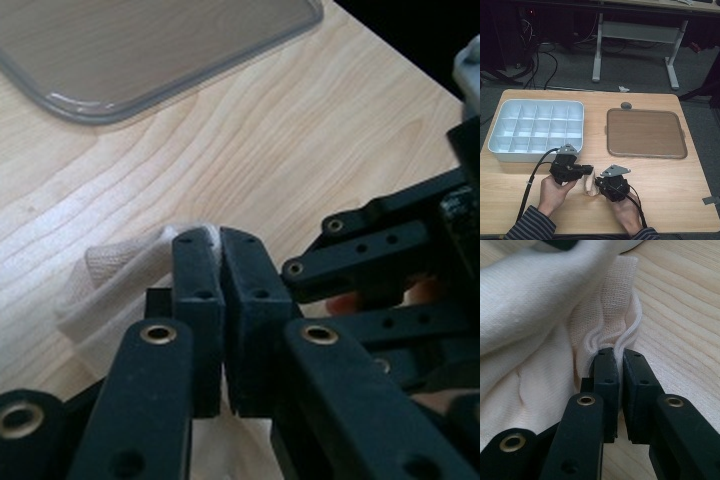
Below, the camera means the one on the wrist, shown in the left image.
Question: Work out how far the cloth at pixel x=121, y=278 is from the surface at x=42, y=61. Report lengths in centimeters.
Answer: 16.3 centimetres

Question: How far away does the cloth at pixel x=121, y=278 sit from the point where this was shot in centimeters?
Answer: 11.8 centimetres

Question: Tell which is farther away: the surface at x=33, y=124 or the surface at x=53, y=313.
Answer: The surface at x=33, y=124

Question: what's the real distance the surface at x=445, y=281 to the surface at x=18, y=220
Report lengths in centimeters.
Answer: 16.0 centimetres

